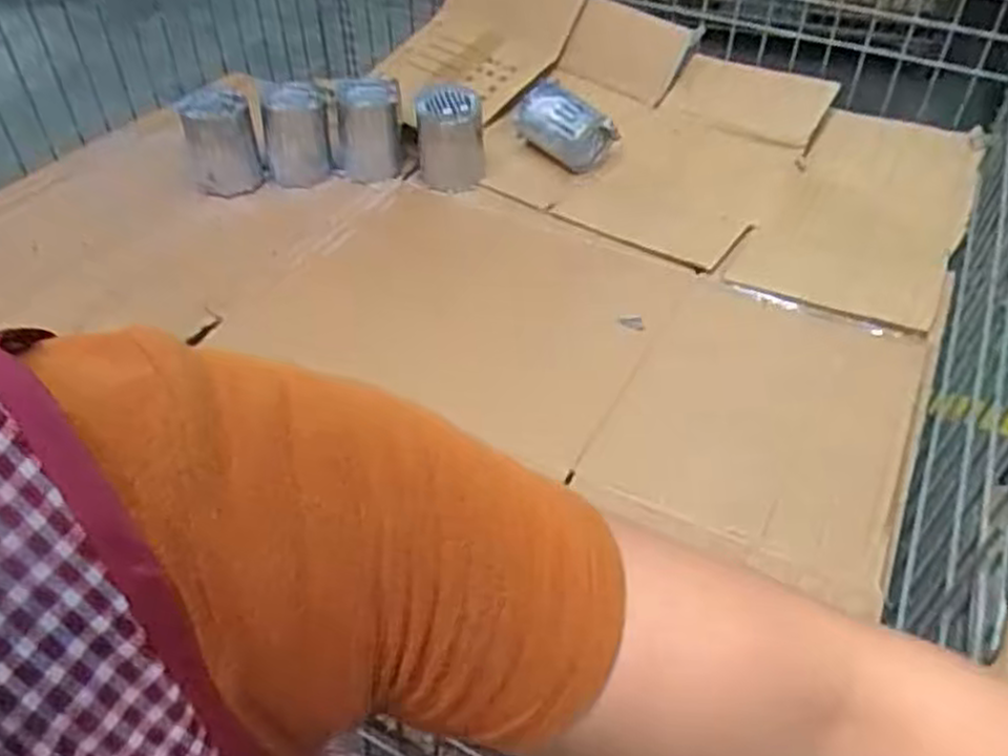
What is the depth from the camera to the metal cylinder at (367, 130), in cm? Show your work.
Edges: (364, 78), (368, 183)
True span across the view ~ 15.0 cm
Span in pixels = sqrt((368 - 364)**2 + (183 - 78)**2) = 105 px
Focal length ~ 830 px
Distance = focal length * true span / span in pixels = 830 * 15.0 / 105 = 118.6 cm
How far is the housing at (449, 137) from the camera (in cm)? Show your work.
Edges: (446, 83), (453, 192)
True span across the view ~ 15.0 cm
Span in pixels = sqrt((453 - 446)**2 + (192 - 83)**2) = 109 px
Distance = focal length * true span / span in pixels = 830 * 15.0 / 109 = 114.2 cm
